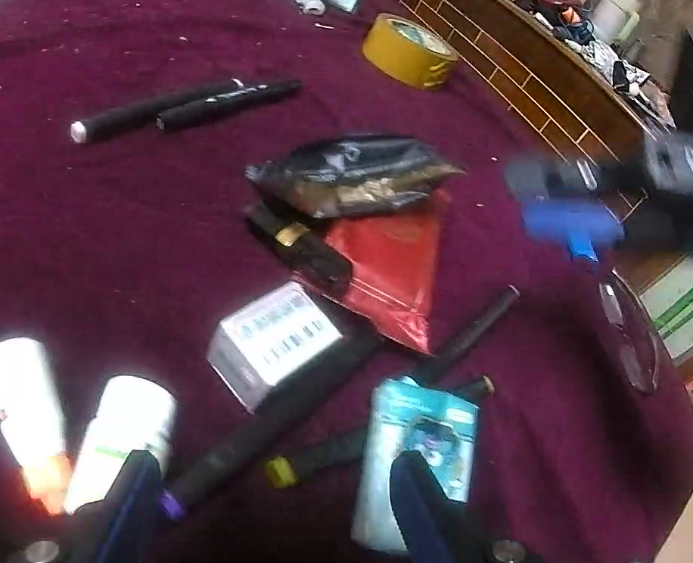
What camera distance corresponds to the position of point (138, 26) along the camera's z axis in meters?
0.380

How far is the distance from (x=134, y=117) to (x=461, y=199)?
0.280 metres

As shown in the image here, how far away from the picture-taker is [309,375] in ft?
0.727

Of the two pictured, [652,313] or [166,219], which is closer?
[166,219]

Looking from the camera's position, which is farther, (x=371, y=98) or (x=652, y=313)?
(x=652, y=313)

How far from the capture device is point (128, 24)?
0.377 meters

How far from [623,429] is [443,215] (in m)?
0.239

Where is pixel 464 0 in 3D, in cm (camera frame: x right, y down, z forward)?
(36.2, -80.1, 112.3)

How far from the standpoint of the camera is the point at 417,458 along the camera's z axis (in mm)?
111

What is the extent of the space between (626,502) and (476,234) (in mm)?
252

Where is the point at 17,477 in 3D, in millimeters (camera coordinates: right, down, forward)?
(-132, 77, 141)

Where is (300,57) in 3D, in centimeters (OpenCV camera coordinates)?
(-4.1, -24.1, 45.5)

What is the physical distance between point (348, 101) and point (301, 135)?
9.9 centimetres

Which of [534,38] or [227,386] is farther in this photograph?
[534,38]

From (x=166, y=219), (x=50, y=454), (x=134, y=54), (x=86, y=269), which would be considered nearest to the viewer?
(x=50, y=454)

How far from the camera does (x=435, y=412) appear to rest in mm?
215

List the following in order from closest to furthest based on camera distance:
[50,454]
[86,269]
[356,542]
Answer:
[50,454] < [356,542] < [86,269]

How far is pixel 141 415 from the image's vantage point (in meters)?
0.159

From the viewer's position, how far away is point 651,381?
39.4 cm

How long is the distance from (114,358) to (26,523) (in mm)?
87

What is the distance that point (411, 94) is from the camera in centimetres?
50.6

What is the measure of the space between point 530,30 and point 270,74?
2.987ft

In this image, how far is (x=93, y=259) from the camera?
0.718 feet
